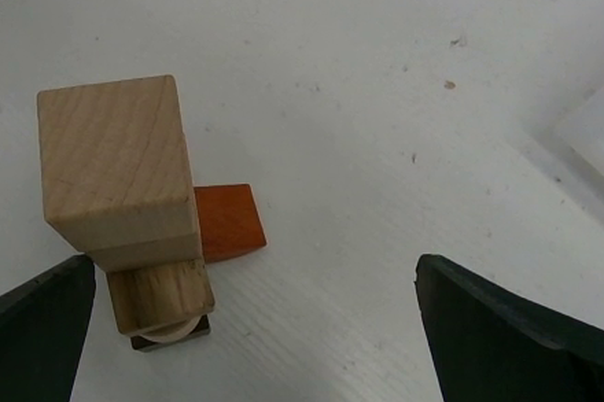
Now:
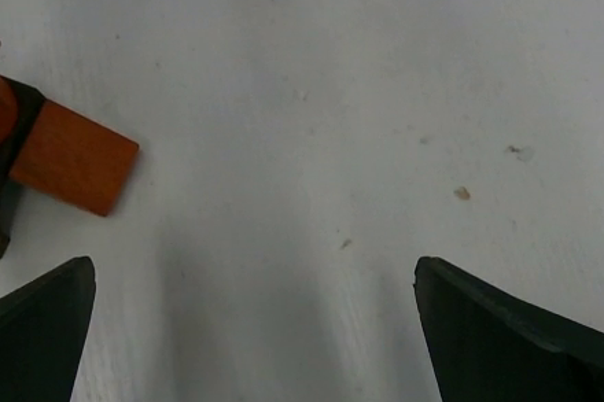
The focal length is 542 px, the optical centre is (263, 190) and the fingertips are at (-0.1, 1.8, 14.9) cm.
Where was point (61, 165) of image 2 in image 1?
[219, 227]
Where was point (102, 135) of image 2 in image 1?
[224, 191]
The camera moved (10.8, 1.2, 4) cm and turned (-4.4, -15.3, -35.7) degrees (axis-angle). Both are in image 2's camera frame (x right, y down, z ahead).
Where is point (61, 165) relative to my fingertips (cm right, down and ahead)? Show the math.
In image 1: (219, 227)
Lens distortion: small
Corrected for the turn = (219, 227) rotated by (4.4, 15.3, 35.7) degrees = (355, 199)
Parallax in x = 355 − 61 = 294 px
Pixels from centre = 355 − 263 = 92 px
Depth = (focal length × move right − pixels from centre × move ahead) / parallax = (542 × 10.8 − 92 × 4) / 294 = (5853.6 − 368) / 294 = 5485.6 / 294 = 18.7 cm
Right of the camera = (x − centre x) × depth / focal length = (61 − 263) × 18.7 / 542 = -7.0 cm
Down from the camera = (y − centre y) × depth / focal length = (165 − 190) × 18.7 / 542 = -0.9 cm
Offset = (right, down, depth) − fingertips = (-7.0, -0.9, 18.7) − (-0.1, 1.8, 14.9) = (-6.9, -2.7, 3.8) cm
Would closing now pinch that exact spot? no
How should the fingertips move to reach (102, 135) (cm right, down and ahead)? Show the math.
In image 1: (224, 191)
Lens distortion: small
Corrected for the turn = (224, 191) rotated by (4.4, 15.3, 35.7) degrees = (381, 173)
Parallax in x = 381 − 102 = 279 px
Pixels from centre = 381 − 263 = 118 px
Depth = (focal length × move right − pixels from centre × move ahead) / parallax = (542 × 10.8 − 118 × 4) / 279 = (5853.6 − 472) / 279 = 5381.6 / 279 = 19.3 cm
Right of the camera = (x − centre x) × depth / focal length = (102 − 263) × 19.3 / 542 = -5.7 cm
Down from the camera = (y − centre y) × depth / focal length = (135 − 190) × 19.3 / 542 = -2.0 cm
Offset = (right, down, depth) − fingertips = (-5.7, -2.0, 19.3) − (-0.1, 1.8, 14.9) = (-5.6, -3.8, 4.4) cm
Would closing now pinch that exact spot? no
